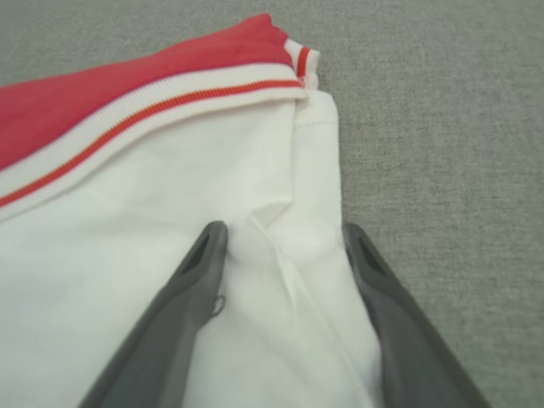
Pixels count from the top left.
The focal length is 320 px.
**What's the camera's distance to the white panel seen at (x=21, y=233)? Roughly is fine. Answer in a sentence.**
As far as I can tell, the white panel seen at (x=21, y=233) is 11 centimetres from the camera.

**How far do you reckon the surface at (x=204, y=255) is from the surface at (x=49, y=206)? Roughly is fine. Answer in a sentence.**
The Euclidean distance from the surface at (x=204, y=255) to the surface at (x=49, y=206) measures 6 centimetres.

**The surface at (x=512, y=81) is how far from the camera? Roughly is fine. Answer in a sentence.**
In camera coordinates, the surface at (x=512, y=81) has a depth of 12 centimetres.

